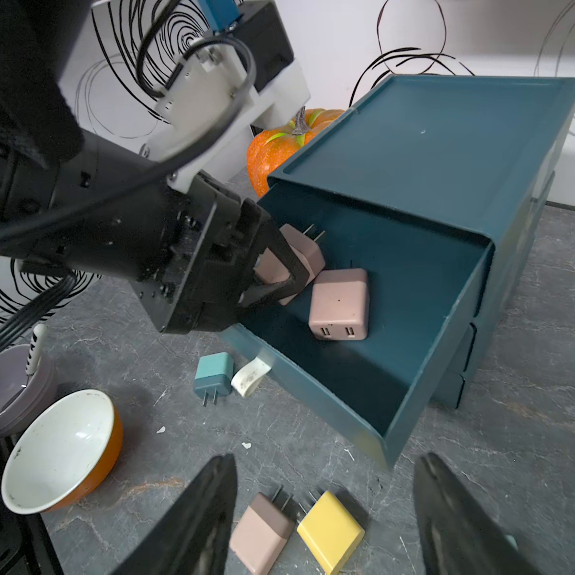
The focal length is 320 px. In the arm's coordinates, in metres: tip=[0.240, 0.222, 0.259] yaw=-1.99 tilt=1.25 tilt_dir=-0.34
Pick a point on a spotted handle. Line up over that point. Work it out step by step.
Spotted handle: at (35, 348)
Spot straight below the gripper: (392, 571)
Offset right in the picture ~ -0.382 m
Offset up in the picture ~ 0.184 m
Picture right, in the arm's axes = (cos(yaw), sin(yaw)) = (cos(-1.99), sin(-1.99)) = (-0.407, -0.913)
Picture up, in the arm's axes = (-sin(yaw), cos(yaw)) = (0.913, -0.407)
Move = offset right * picture right + offset up * picture up = -0.382 * (-0.407, -0.913) + 0.184 * (0.913, -0.407) = (0.323, 0.274) m
Goal = tip + move = (0.240, 0.222) + (0.323, 0.274) = (0.563, 0.496) m
Length of the move = sqrt(0.323**2 + 0.274**2) = 0.424 m
Lined up before the move (within 0.02 m)? 0.424 >= 0.02, so no
